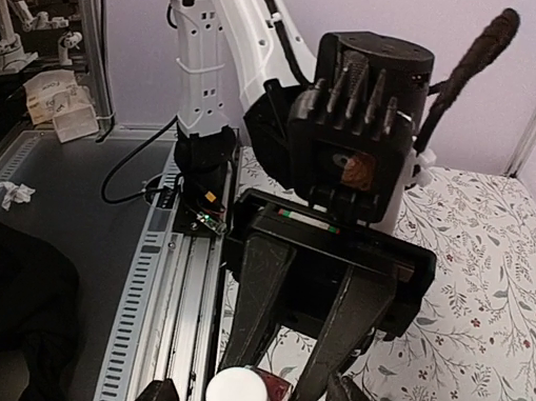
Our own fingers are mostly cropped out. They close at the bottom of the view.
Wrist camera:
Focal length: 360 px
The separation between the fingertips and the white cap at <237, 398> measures 14 millimetres.
